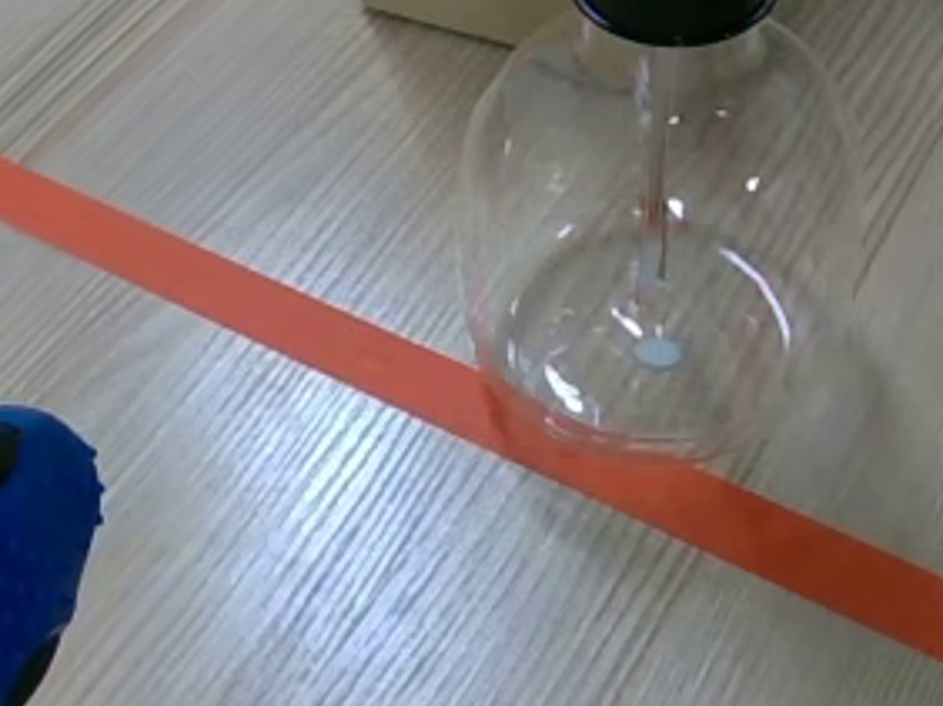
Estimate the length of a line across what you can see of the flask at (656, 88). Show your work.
Physical span ≈ 7.3 cm
Opposite edges: (489, 88), (830, 88)
Span in pixels = 830 − 489 = 341 px
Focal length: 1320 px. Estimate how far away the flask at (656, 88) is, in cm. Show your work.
Distance from the camera = focal length × physical span ÷ span in pixels = 1320 × 7.3 ÷ 341 = 28.3 cm
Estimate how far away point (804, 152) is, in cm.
27.6
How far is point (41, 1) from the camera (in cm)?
44.6
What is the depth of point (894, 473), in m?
0.321
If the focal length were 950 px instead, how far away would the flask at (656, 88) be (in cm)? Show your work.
Distance from the camera = focal length × physical span ÷ span in pixels = 950 × 7.3 ÷ 341 = 20.3 cm
